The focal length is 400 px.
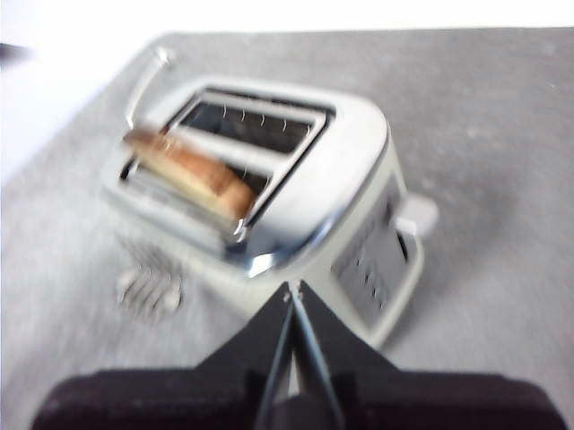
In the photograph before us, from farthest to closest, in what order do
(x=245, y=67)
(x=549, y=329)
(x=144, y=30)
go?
(x=144, y=30), (x=245, y=67), (x=549, y=329)

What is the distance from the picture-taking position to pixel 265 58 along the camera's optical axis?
73.9cm

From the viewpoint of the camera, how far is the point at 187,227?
273 millimetres

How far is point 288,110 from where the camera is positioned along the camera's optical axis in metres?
0.308

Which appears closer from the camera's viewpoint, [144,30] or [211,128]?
[211,128]

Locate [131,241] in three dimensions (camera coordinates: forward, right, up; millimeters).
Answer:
(574, -230, -39)

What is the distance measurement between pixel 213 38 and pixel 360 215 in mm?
762

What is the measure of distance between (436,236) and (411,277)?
80 mm

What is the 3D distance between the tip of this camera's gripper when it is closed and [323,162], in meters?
0.149

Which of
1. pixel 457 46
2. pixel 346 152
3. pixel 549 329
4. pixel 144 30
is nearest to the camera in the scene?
pixel 346 152

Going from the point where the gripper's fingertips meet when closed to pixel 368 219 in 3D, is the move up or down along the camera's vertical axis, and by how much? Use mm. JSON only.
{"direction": "up", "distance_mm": 26}

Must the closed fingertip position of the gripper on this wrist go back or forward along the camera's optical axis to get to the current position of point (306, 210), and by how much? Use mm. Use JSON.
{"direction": "forward", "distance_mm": 116}

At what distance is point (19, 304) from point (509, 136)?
68.6 centimetres

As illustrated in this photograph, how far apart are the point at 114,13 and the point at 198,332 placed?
0.802 metres

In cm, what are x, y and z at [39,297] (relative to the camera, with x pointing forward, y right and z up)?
(58.2, -36.5, -12.1)

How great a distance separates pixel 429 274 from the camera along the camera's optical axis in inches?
15.00

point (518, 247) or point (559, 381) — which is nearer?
point (559, 381)

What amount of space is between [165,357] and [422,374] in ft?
1.417

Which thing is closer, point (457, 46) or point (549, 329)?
point (549, 329)

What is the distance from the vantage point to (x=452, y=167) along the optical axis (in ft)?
1.451

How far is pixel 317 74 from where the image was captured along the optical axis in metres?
0.646

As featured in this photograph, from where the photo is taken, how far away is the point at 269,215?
0.813ft

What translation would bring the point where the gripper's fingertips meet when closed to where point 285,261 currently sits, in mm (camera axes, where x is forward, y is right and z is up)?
(107, -6, 3)

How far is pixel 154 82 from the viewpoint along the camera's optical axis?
2.802ft

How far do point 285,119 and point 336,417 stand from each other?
25.7 cm

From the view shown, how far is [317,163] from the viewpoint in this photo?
0.259 meters

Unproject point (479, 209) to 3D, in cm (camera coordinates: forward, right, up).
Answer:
(40.1, 18.3, 0.4)
